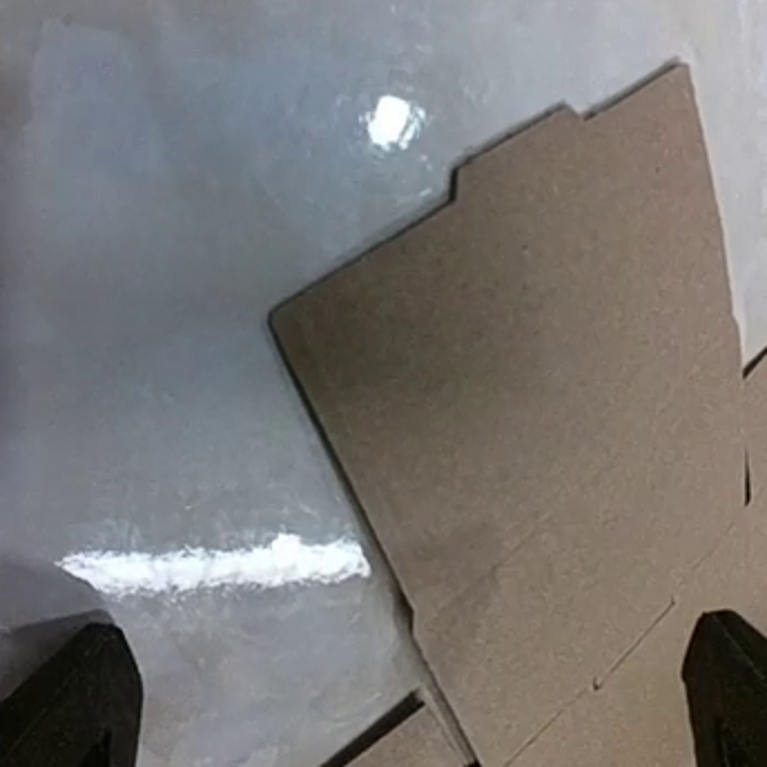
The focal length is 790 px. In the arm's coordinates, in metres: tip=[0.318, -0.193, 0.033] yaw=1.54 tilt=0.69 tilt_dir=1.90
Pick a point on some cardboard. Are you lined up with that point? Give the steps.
Cardboard: pixel (567, 462)
Going straight down, the gripper lands at: (306, 578)
Offset right in the image ≈ 0.056 m
Offset up in the image ≈ 0.002 m
Image right, in the arm's axes = (cos(yaw), sin(yaw)) = (cos(1.54), sin(1.54)) = (0.031, 1.000)
Image up, in the arm's axes = (-sin(yaw), cos(yaw)) = (-1.000, 0.031)
Move = offset right × image right + offset up × image up = 0.056 × (0.031, 1.000) + 0.002 × (-1.000, 0.031) = (0.000, 0.056) m
New position = tip + move = (0.318, -0.193) + (0.000, 0.056) = (0.318, -0.137) m
Length of the move = √(0.000² + 0.056²) = 0.056 m
Lined up (within 0.02 m)? 0.056 ≥ 0.02, so no
